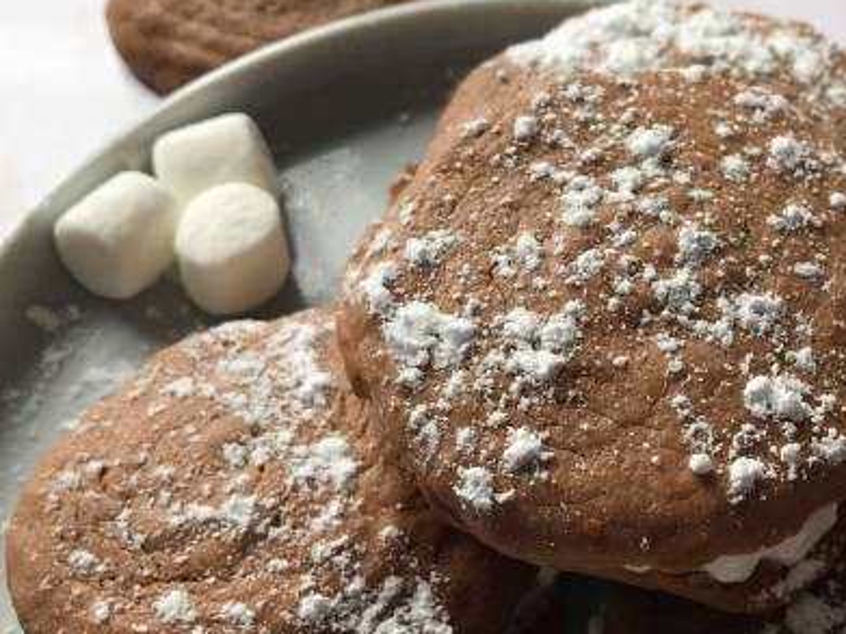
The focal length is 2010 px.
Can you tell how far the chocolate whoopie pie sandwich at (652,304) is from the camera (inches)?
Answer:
10.5 in
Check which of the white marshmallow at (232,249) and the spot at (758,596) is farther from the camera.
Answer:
The white marshmallow at (232,249)
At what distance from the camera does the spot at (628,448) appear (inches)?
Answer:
10.2 in
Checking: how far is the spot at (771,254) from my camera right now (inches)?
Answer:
10.7 in
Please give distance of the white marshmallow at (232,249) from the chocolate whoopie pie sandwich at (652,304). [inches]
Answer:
3.4 in
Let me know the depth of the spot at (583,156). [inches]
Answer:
10.9 in
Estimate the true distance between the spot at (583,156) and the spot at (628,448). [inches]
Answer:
1.7 in
